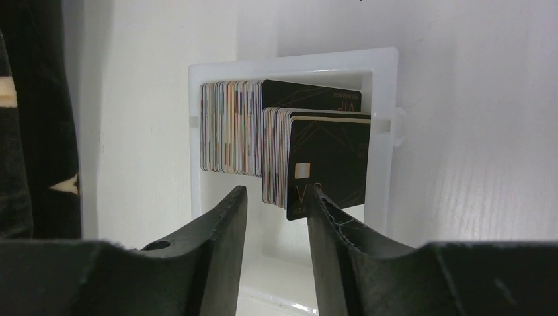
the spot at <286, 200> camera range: 14.3 cm
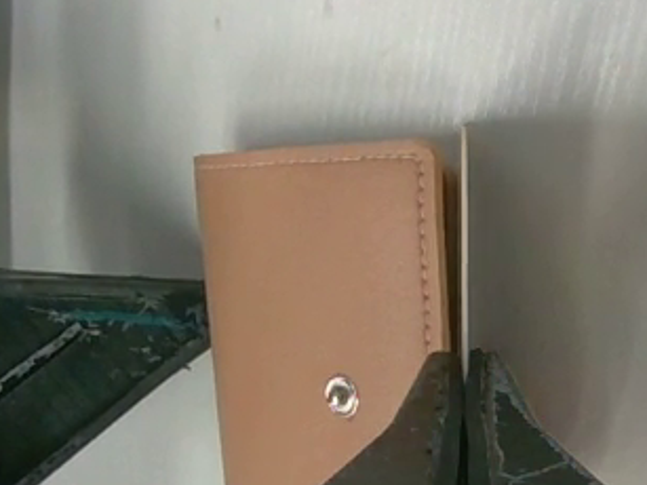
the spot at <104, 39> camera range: 28.2 cm
